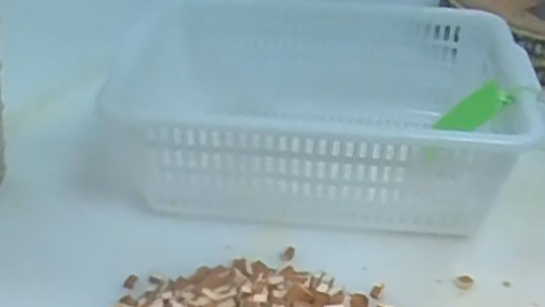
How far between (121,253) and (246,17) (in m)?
0.35

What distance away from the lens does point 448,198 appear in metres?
0.74

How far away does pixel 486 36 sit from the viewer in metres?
0.85

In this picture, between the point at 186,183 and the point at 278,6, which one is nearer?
the point at 186,183

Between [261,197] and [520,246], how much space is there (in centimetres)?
27.1

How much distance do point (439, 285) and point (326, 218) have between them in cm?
13.5

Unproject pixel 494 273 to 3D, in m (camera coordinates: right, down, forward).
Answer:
(0.219, 0.118, 0.699)

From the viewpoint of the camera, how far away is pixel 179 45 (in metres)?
0.96

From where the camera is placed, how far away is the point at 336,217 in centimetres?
74.5

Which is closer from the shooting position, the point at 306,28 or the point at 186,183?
the point at 186,183

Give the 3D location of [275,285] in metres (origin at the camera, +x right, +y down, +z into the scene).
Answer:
(0.003, 0.119, 0.646)

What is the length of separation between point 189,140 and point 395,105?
0.34 m

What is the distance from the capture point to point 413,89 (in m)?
0.92

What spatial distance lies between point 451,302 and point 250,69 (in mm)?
426

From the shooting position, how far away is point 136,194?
0.79 m

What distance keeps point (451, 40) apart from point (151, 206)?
1.345 feet

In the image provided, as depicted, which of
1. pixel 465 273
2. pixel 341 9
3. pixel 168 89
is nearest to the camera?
pixel 465 273

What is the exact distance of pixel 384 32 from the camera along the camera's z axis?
878 millimetres

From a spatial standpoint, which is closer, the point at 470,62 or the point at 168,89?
the point at 470,62

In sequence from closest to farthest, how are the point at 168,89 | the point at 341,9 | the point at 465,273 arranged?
the point at 465,273 → the point at 341,9 → the point at 168,89

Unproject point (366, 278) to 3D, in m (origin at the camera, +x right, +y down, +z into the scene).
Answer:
(0.094, 0.125, 0.709)

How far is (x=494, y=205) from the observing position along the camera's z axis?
2.486ft

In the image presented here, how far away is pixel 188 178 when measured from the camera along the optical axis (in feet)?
2.40
